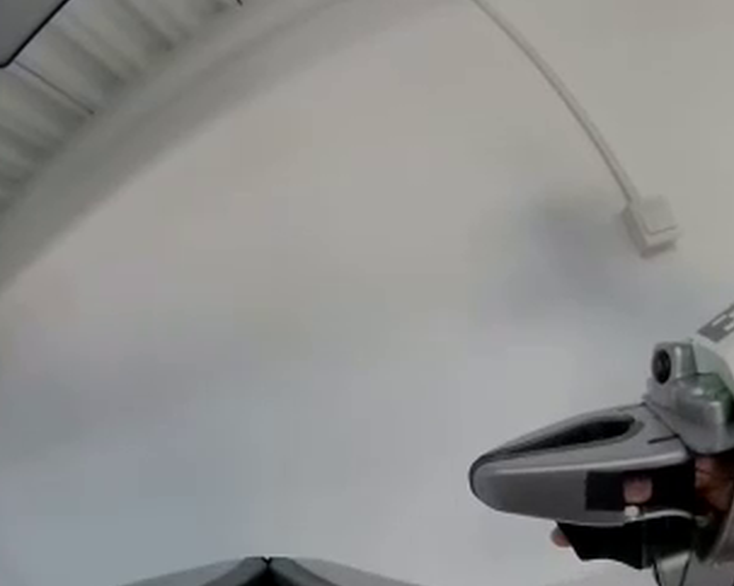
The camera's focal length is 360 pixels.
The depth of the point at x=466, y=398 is 65.4 centimetres.
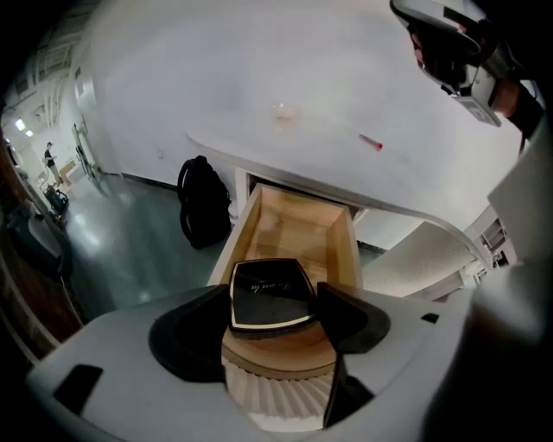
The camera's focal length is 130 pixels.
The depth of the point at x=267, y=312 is 8.5 centimetres.
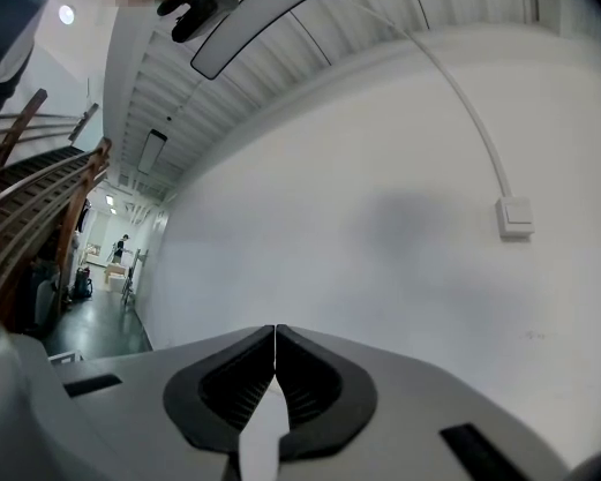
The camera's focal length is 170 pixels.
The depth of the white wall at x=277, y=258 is 68.4 centimetres.
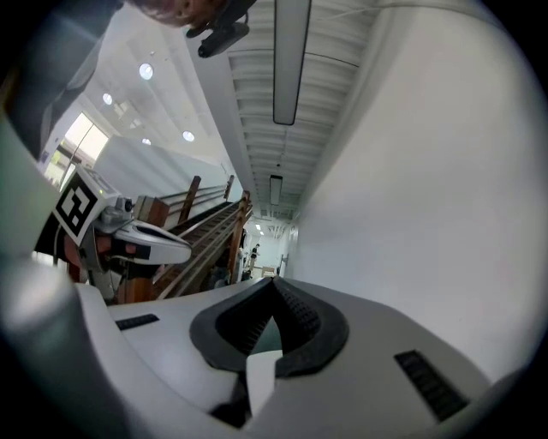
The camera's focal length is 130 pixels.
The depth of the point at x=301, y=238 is 229.4 centimetres.
